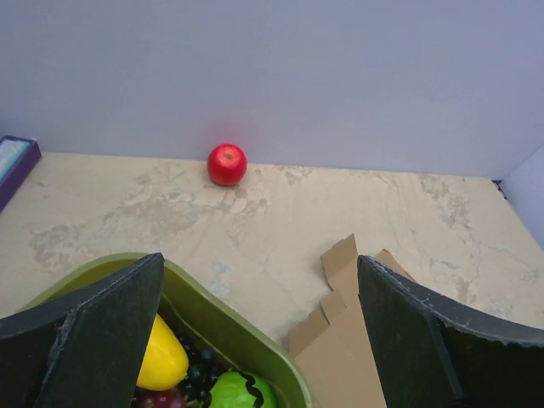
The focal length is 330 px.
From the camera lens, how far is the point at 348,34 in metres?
0.511

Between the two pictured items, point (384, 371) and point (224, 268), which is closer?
point (384, 371)

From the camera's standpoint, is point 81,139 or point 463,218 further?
point 463,218

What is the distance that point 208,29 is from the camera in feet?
1.545

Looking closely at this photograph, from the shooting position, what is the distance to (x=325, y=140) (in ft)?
2.269

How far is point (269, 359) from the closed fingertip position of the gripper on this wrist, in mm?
219

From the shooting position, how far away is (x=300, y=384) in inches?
11.93

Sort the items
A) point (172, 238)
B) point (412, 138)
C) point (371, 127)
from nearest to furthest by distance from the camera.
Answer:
1. point (172, 238)
2. point (371, 127)
3. point (412, 138)

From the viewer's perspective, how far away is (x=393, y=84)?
60.3cm

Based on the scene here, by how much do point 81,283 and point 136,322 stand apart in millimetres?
244

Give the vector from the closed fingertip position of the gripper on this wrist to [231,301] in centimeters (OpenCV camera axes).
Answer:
(-6.3, 12.1, 36.2)

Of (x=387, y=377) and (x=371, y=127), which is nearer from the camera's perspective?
(x=387, y=377)

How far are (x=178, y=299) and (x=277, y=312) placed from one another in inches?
7.68

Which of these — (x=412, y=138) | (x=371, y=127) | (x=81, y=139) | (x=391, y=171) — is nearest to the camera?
(x=81, y=139)

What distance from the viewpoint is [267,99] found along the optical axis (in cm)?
58.6

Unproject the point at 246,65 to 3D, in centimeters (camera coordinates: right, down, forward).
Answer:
(-4.9, -22.5, 52.5)

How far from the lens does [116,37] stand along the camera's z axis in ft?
1.509

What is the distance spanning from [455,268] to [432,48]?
418mm

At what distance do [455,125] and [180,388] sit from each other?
716mm

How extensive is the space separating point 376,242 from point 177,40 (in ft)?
1.631

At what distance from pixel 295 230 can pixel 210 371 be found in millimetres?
313

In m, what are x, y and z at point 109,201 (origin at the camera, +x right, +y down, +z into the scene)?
(-0.289, -0.010, 0.566)

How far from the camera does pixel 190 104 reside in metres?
0.569

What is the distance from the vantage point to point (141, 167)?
626 millimetres

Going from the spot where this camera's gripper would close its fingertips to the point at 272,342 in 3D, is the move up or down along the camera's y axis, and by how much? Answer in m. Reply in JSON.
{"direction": "down", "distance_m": 0.107}

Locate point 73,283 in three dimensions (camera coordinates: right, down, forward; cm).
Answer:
(-19.3, 7.2, 31.0)

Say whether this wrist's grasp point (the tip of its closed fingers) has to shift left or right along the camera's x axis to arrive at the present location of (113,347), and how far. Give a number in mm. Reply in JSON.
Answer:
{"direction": "left", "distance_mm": 42}
